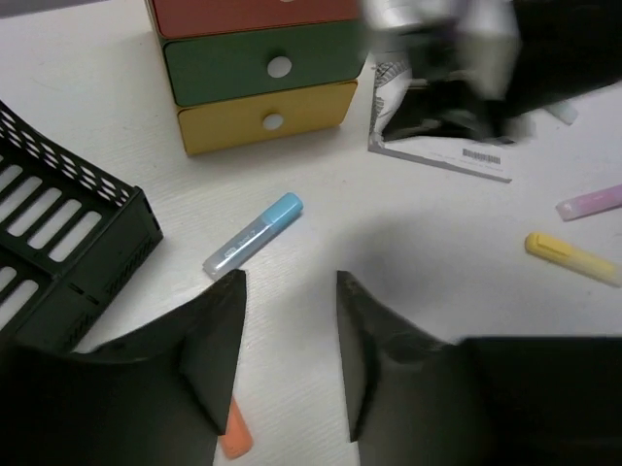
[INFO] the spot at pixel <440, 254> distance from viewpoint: 16.3in
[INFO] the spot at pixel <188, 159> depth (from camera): 16.1in
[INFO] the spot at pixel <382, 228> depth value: 16.3in
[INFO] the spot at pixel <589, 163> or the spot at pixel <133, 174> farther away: the spot at pixel <589, 163>
